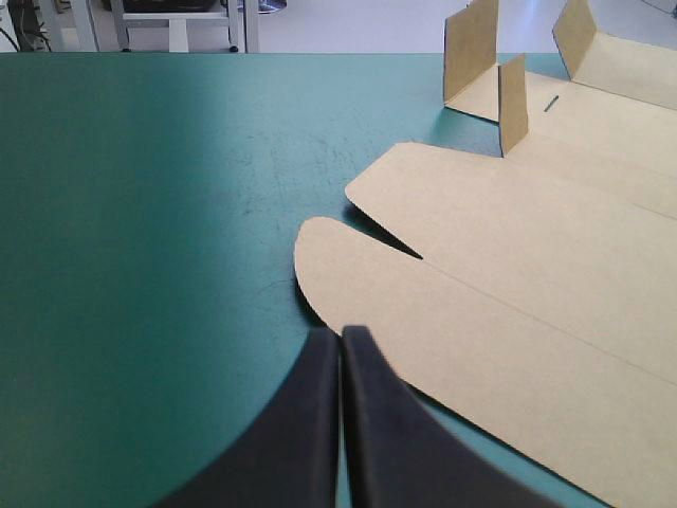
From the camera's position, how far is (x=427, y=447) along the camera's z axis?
7.1 cm

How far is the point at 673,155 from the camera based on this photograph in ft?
1.878

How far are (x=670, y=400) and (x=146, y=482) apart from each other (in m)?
0.307

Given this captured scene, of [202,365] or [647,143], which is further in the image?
[647,143]

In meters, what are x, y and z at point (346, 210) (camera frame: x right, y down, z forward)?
(0.011, -0.016, 0.462)

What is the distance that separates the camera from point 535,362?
1.119 feet

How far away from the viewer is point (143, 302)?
36.2 cm

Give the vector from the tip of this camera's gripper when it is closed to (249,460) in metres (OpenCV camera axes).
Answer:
(-0.013, -0.001, -0.051)

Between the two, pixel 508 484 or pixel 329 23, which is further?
pixel 329 23

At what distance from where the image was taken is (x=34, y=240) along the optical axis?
0.406 metres

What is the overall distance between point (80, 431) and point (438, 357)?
0.213 meters

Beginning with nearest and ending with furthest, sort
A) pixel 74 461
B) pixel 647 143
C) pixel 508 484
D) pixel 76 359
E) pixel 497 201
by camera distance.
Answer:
pixel 508 484, pixel 74 461, pixel 76 359, pixel 497 201, pixel 647 143

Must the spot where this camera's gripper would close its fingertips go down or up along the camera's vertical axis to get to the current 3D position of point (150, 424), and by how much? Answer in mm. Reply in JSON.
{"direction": "down", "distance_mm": 78}

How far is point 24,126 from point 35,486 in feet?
1.313

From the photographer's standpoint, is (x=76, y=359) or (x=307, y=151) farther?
(x=307, y=151)

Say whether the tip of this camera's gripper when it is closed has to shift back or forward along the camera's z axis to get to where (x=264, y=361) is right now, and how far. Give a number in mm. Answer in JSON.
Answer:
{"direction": "forward", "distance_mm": 209}

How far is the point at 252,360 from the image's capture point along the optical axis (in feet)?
1.080

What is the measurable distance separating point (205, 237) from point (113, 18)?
1.549 m

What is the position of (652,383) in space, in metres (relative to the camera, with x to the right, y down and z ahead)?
(0.200, 0.098, 0.334)

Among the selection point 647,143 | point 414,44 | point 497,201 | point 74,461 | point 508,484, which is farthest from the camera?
point 414,44

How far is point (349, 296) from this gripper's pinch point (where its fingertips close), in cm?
25.7

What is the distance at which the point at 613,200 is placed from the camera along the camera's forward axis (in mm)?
495

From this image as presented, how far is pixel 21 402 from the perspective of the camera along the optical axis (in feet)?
0.978

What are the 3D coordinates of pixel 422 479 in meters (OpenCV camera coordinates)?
(0.010, 0.030, 0.062)

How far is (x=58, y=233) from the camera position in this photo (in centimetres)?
41.4

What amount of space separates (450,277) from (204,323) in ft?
0.601

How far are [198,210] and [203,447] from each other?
0.712ft
